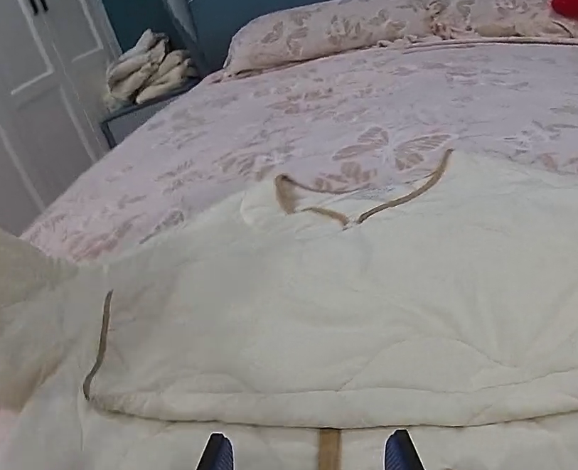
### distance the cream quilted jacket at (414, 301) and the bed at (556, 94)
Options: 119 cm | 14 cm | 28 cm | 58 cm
58 cm

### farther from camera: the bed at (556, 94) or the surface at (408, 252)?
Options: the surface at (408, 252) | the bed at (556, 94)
the bed at (556, 94)

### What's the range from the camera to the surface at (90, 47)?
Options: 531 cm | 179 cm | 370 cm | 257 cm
179 cm

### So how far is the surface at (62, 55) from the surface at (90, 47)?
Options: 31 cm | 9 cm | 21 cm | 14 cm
21 cm

